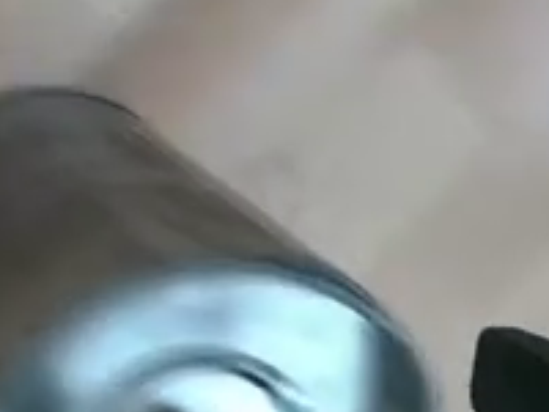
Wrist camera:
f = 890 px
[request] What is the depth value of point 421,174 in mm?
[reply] 243 millimetres from the camera.
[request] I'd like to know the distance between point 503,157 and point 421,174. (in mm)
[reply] roughly 25 millimetres
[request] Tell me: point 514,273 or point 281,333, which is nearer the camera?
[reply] Point 281,333 is the nearer one.
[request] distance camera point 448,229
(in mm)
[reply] I'd say 254 millimetres.
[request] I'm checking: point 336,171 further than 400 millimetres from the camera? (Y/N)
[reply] N.
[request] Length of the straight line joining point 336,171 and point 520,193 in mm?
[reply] Estimated: 60 millimetres.
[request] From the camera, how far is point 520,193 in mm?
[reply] Somewhere near 262 millimetres.
